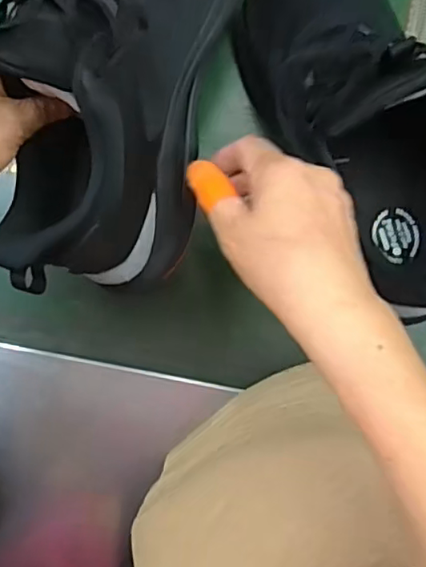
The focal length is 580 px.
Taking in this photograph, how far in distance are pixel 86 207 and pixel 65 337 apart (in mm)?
208

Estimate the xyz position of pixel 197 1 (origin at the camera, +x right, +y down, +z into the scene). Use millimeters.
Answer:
(-12, -175, 359)

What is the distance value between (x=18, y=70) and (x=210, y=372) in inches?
12.28

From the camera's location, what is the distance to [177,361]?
0.528 metres

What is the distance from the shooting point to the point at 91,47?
0.307 m

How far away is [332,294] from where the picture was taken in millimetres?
282

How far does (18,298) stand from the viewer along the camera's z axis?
1.676ft

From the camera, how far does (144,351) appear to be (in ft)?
1.732

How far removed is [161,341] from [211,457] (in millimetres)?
137

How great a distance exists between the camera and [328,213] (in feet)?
0.998

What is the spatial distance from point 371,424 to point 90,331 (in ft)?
1.025

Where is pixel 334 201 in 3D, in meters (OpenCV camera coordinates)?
(0.060, -0.042, 0.310)

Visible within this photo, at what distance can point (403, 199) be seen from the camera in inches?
18.82

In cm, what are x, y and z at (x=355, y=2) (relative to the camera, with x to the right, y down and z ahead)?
(10.5, -21.3, 45.6)

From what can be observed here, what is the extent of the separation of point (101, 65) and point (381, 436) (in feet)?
0.774

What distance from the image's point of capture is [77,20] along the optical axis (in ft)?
0.996

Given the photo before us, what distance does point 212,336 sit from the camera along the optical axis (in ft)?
1.717
